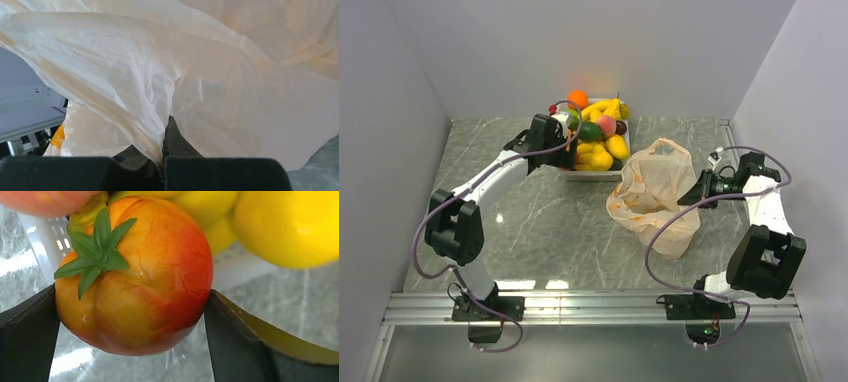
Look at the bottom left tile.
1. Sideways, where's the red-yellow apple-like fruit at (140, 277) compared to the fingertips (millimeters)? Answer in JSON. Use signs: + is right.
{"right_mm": 4}
